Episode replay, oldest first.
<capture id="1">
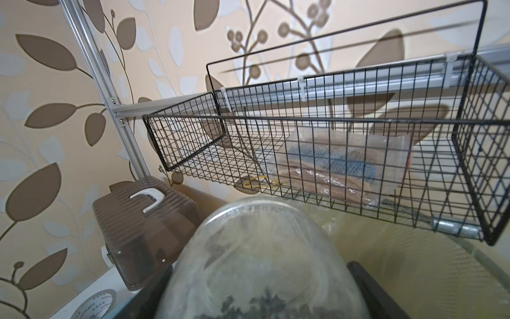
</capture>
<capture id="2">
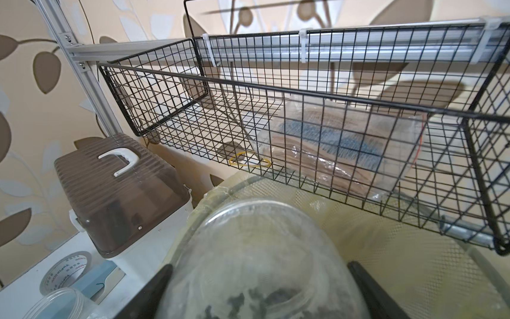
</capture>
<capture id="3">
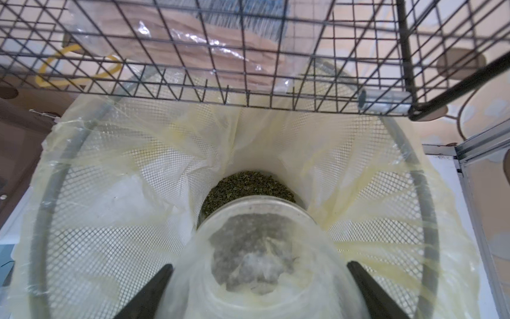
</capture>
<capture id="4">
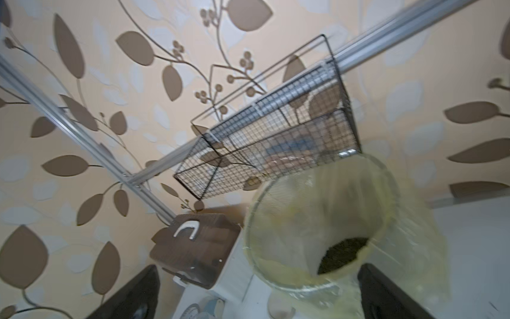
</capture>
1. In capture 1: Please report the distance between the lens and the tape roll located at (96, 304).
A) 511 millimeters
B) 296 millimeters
A
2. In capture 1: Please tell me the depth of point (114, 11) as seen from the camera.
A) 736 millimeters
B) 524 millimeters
B
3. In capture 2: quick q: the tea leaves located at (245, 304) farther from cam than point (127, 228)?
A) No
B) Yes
A
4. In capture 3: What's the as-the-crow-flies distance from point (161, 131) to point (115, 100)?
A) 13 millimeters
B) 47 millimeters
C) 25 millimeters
B
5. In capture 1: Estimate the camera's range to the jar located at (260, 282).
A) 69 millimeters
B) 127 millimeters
A
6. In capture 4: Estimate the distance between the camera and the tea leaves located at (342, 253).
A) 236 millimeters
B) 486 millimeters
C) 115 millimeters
B
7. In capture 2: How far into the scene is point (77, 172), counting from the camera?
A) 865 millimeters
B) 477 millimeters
B
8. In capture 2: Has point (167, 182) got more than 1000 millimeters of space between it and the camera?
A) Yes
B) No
B
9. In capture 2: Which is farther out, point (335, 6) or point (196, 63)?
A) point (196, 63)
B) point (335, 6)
A
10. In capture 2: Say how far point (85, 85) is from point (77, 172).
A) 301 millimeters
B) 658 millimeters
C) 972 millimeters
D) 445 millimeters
A
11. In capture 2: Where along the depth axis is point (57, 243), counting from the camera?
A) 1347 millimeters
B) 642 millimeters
B
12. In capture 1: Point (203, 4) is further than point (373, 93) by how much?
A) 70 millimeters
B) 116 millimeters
B
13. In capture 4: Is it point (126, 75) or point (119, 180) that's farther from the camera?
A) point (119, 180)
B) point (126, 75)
A
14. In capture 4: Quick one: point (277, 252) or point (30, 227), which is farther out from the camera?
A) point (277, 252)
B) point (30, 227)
B
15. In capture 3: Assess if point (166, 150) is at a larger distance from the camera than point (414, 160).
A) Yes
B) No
A
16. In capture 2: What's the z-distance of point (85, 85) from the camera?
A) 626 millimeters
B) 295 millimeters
A
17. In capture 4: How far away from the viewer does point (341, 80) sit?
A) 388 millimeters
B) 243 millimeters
A
